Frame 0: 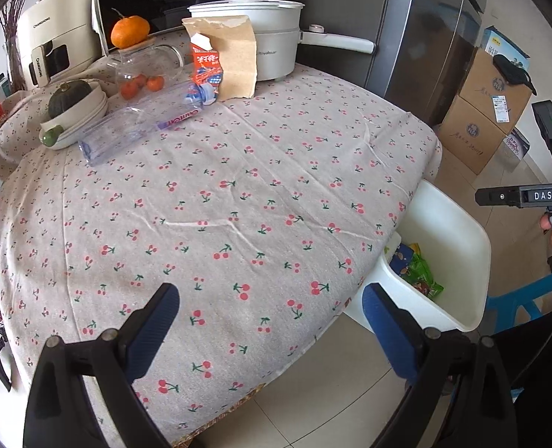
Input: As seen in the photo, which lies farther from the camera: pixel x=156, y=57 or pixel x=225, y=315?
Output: pixel x=156, y=57
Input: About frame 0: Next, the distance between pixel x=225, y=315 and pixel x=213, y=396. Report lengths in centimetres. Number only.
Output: 7.0
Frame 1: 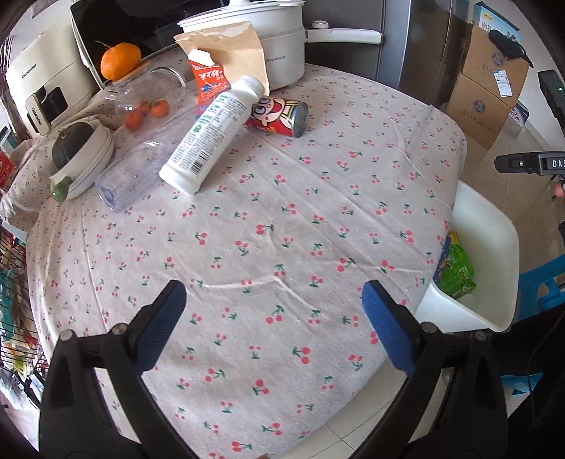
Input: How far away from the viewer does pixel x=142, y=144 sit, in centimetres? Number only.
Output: 22.8
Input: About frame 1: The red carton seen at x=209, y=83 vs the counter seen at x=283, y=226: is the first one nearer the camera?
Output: no
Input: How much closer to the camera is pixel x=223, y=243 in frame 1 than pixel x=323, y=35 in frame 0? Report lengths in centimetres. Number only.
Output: 16.7
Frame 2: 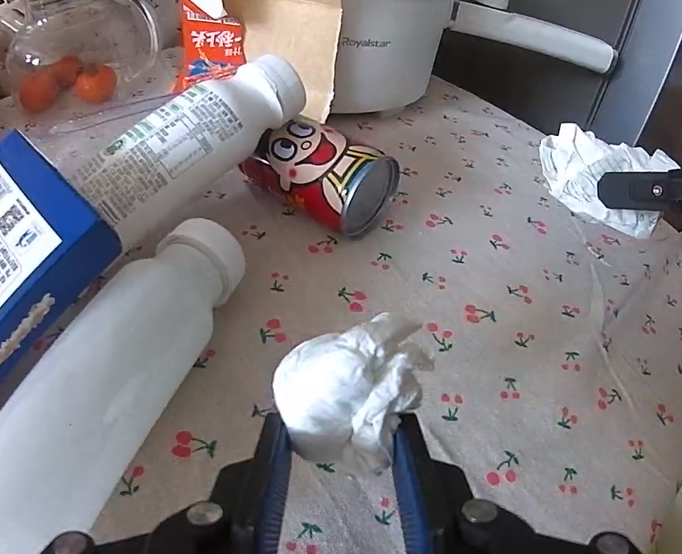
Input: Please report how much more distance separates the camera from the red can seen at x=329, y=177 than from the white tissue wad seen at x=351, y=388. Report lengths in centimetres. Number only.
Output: 12.1
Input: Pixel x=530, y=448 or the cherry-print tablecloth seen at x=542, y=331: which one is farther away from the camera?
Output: cherry-print tablecloth seen at x=542, y=331
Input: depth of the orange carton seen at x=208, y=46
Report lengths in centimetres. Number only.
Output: 29.8
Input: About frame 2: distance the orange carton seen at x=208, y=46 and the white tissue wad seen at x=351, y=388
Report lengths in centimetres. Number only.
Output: 29.9
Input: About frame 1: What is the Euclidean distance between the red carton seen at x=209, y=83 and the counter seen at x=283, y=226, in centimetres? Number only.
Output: 28.8
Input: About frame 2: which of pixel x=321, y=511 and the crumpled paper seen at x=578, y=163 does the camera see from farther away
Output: crumpled paper seen at x=578, y=163
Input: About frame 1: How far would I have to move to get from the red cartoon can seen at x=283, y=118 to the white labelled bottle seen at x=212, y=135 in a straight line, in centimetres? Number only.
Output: 9.0
